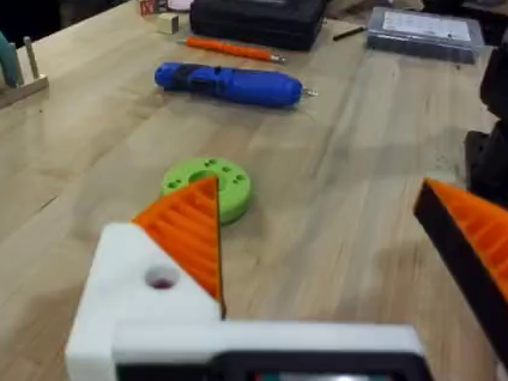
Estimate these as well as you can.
Measured across, the screwdriver located at [247, 86] comes to 0.043 m.
The estimated length of the screwdriver located at [247, 86] is 0.236 m.
From the viewpoint of this photo, the screwdriver located at [247, 86] is 0.582 m away.
